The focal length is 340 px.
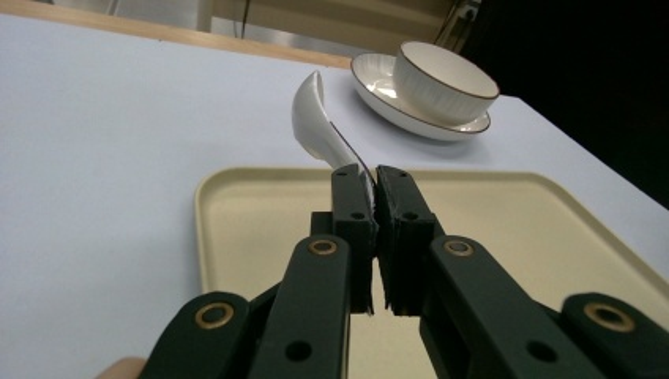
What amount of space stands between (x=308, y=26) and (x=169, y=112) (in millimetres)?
1449

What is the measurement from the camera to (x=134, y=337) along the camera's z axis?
0.153 m

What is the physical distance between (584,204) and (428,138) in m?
0.198

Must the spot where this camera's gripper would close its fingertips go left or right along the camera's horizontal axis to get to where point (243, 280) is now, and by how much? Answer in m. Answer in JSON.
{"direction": "left", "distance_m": 0.059}

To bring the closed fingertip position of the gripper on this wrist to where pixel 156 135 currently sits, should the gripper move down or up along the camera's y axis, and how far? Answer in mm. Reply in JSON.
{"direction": "up", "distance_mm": 48}

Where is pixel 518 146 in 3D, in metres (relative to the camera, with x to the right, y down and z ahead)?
(0.249, -0.059, 0.462)

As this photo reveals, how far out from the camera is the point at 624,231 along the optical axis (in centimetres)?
37.9

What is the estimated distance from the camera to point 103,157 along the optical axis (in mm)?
223

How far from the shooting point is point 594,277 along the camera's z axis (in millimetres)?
294

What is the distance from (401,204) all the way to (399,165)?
25.0 cm

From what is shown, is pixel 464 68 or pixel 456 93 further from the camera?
pixel 464 68

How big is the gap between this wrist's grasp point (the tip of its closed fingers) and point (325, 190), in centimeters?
14.8

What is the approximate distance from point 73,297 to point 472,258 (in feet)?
0.578

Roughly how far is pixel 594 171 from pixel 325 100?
0.395m

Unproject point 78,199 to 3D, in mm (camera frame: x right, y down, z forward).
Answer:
(-147, 6, 194)

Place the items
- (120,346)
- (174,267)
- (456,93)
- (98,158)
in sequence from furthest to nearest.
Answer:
(456,93)
(98,158)
(174,267)
(120,346)

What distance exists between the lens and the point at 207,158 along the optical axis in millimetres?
252

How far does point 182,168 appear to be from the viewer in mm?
238

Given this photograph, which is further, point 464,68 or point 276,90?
point 464,68

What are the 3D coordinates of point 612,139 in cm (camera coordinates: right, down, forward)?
(76.6, -13.8, 93.5)

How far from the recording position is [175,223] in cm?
20.3

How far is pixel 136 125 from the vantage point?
0.255 meters

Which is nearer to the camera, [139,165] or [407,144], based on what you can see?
[139,165]

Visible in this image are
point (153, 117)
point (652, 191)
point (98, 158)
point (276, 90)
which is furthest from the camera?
point (652, 191)

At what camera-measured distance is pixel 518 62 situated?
1262 millimetres

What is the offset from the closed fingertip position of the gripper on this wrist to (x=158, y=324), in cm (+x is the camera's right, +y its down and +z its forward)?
(-9.2, 5.6, 4.6)

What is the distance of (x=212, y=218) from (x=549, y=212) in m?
0.328
